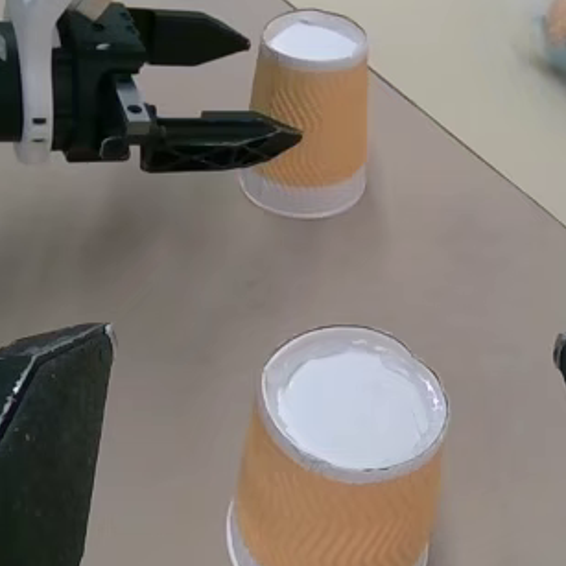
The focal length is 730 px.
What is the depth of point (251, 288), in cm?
34.8
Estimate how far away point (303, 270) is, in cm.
36.0
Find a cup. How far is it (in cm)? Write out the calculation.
Position in the image: (332, 511)
Edges: (242, 462), (437, 494)
Span in the image = sqrt((437 - 242)^2 + (494 - 462)^2) = 198 px
True span ≈ 5.8 cm
Depth = focal length * true span / span in the image = 730 * 5.8 / 198 = 21.4 cm
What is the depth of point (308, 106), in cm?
35.6
